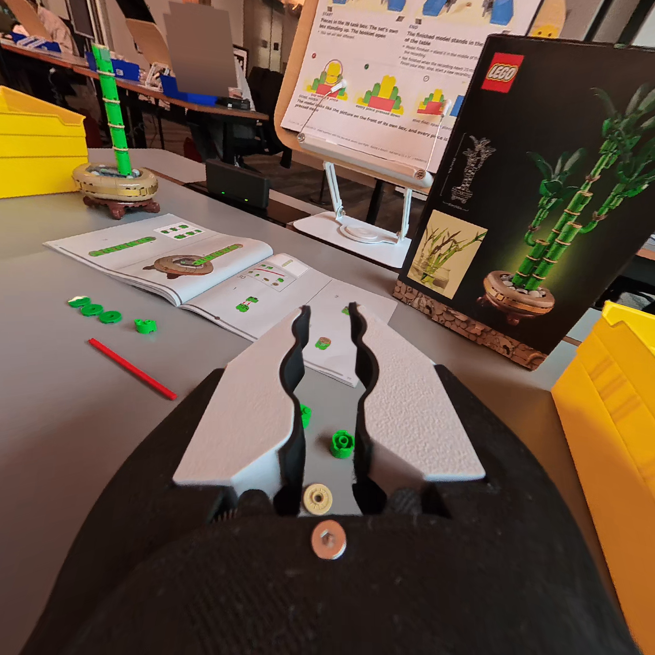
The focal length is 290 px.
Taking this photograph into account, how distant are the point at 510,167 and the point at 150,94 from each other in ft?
8.326

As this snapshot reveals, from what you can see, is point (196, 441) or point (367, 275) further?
point (367, 275)

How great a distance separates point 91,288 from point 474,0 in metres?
0.535

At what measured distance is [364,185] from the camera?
4.572 m

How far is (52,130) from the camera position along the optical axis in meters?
0.423

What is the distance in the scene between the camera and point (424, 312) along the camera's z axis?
1.252ft

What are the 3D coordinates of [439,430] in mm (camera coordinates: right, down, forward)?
(28, 26, 72)

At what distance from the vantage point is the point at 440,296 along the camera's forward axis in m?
0.358

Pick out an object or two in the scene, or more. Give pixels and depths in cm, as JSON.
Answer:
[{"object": "open instruction booklet", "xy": [195, 264], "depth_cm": 35.2}, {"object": "lego box", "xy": [552, 196], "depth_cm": 26.3}, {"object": "white stand", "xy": [363, 233], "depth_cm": 55.5}, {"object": "tan round plate", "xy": [317, 498], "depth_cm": 17.8}, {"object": "green round brick", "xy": [342, 444], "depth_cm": 20.0}, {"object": "grey table", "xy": [40, 401], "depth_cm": 19.8}]

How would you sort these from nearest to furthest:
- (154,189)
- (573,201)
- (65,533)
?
(65,533) → (573,201) → (154,189)

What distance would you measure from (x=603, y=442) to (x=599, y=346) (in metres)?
0.083

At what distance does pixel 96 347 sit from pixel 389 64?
48.2 centimetres

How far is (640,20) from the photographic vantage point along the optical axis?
8.934 ft

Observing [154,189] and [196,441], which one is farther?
[154,189]

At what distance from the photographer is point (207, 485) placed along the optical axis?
62 mm

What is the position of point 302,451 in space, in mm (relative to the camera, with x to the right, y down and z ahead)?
(-15, 78, 182)

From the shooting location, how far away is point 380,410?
7.9cm

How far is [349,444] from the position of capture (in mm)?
204
